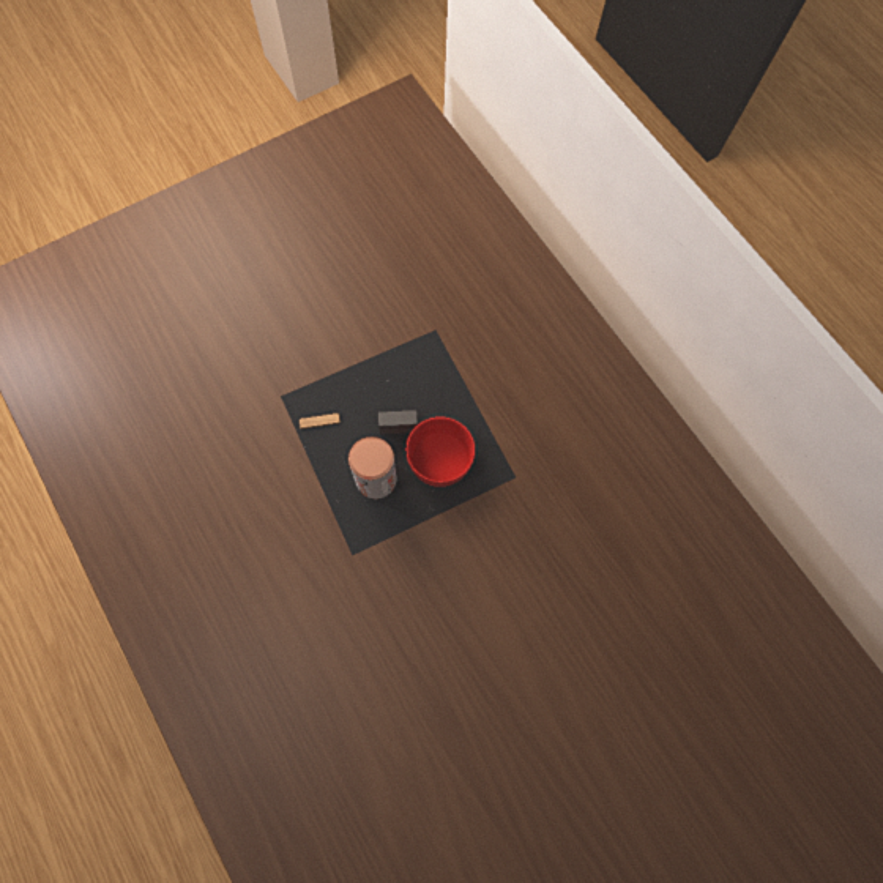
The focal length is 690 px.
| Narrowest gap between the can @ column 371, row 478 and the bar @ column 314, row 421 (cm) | 8.5 |
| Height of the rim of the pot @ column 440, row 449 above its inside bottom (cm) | 5.2 |
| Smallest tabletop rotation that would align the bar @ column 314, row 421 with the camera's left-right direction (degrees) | 10 |
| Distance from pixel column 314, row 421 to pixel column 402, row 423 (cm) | 15.4 |
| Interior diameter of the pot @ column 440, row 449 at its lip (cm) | 10.4 |
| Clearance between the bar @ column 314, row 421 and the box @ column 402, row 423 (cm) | 6.7 |
